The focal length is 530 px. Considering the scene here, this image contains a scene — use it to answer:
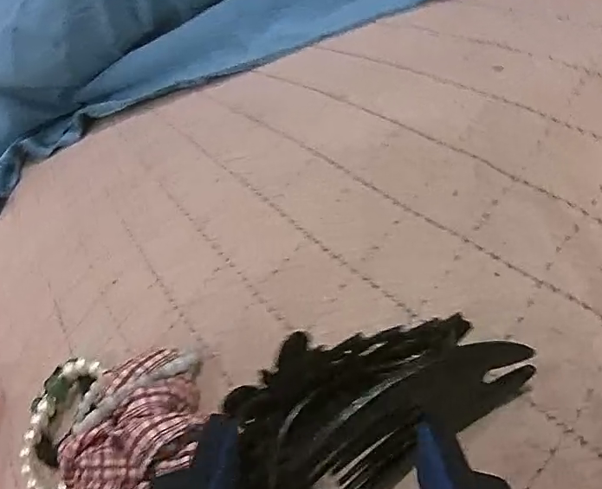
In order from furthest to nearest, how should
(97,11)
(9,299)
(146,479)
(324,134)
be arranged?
(97,11), (9,299), (324,134), (146,479)

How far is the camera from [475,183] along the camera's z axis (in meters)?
0.20

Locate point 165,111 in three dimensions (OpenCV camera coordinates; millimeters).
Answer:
(-109, -109, 412)

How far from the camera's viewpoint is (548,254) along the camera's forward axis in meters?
0.17

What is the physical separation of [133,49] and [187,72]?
0.287 feet

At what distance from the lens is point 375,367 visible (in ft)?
0.45

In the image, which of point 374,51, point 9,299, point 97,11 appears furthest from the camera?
point 97,11

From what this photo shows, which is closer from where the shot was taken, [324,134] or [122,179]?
[324,134]

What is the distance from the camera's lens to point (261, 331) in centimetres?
21.3

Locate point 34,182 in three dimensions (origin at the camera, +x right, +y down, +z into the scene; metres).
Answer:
(-0.278, -0.069, 0.504)

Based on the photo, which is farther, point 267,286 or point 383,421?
point 267,286

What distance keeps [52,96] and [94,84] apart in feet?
0.20

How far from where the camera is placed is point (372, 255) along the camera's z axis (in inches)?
8.12

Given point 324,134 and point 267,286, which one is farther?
point 324,134

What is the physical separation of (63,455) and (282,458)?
12.0 cm

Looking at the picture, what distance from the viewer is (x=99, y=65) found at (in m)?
0.47

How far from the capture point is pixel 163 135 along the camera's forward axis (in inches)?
15.06

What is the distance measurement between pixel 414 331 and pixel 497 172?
89mm

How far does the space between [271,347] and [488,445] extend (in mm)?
95

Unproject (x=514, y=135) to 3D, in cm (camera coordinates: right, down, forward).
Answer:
(8.8, -4.6, 20.5)

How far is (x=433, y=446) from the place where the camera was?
0.335 ft

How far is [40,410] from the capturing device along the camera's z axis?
23.9cm

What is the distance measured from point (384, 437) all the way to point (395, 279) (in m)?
0.07
